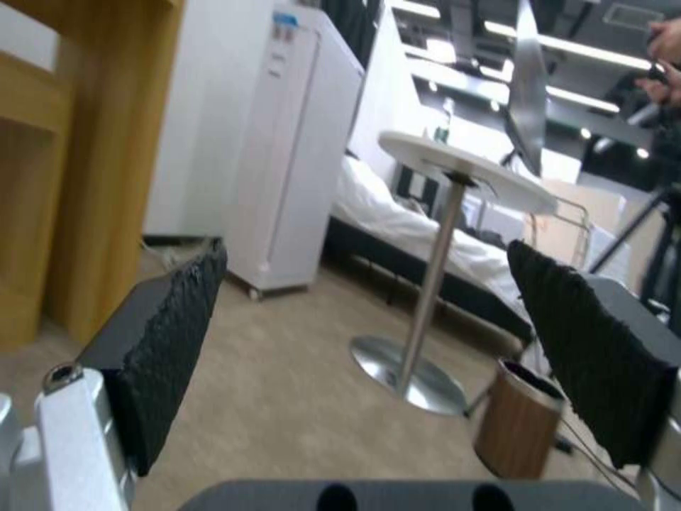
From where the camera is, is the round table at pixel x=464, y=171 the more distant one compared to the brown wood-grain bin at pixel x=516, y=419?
Yes
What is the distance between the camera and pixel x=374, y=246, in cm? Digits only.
246.7
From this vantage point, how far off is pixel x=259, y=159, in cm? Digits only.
149.9
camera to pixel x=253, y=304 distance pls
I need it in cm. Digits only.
148.8
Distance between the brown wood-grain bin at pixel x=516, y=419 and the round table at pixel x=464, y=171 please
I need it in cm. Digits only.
64.8
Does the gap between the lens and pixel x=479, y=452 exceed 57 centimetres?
Yes
